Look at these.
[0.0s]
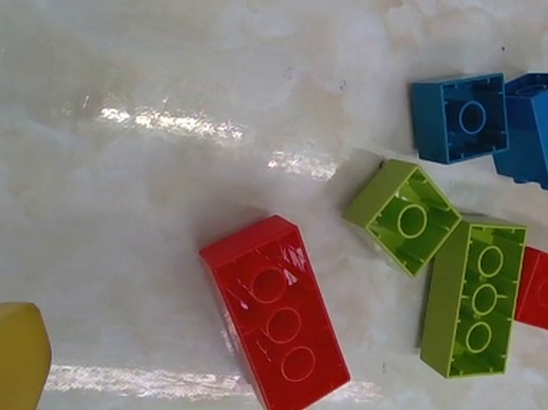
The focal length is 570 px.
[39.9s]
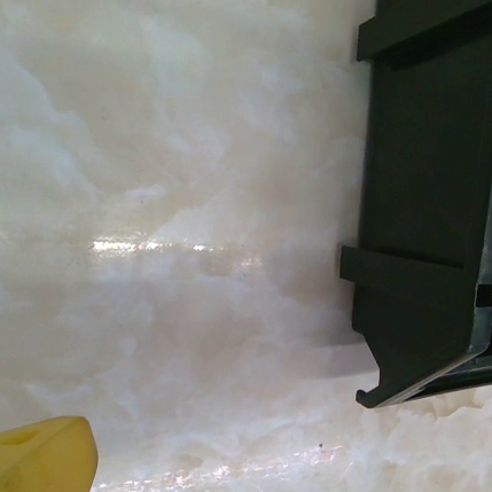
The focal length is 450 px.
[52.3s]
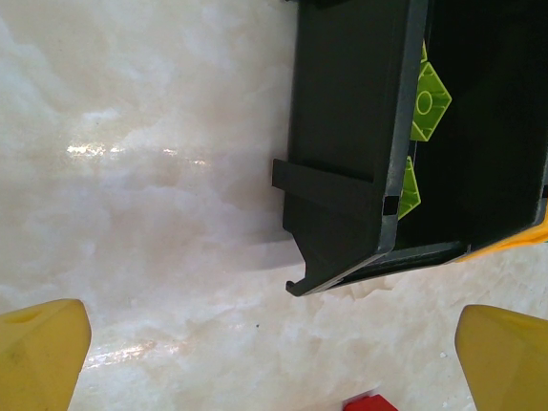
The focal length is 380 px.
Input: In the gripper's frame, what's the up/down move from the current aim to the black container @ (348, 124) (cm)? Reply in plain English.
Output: Just 2.7 cm up.
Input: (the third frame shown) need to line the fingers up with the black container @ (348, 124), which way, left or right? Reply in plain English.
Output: Right, judging by the image.
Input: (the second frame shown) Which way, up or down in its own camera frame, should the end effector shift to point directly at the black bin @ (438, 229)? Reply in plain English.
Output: Shift up, then it points at the black bin @ (438, 229).
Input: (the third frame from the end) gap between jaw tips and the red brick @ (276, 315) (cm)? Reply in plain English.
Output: Close to 10.5 cm.
